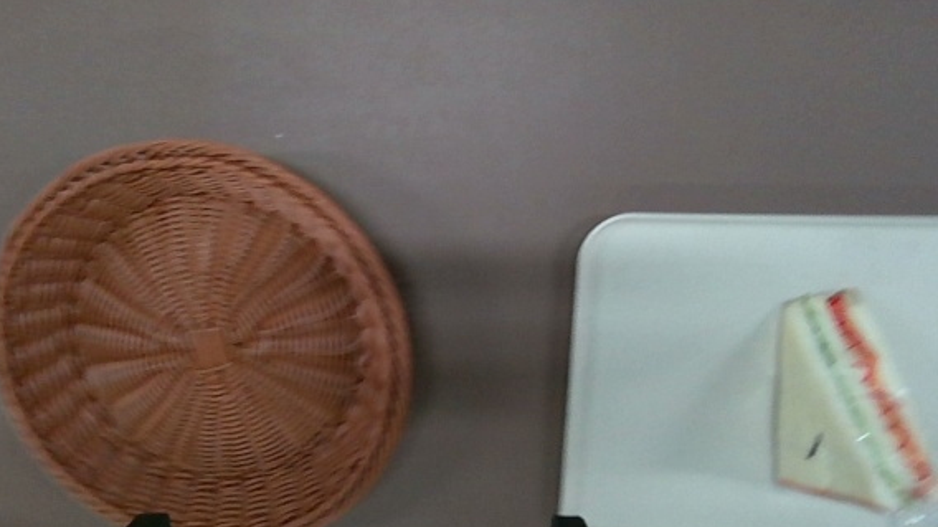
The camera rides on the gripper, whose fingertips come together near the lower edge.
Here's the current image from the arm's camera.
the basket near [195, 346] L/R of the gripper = Left
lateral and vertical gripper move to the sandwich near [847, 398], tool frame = 29.8 centimeters to the right; 4.3 centimeters down
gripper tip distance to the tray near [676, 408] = 37.3 centimeters
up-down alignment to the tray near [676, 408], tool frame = 6.6 centimeters down
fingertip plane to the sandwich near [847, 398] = 24.8 centimeters
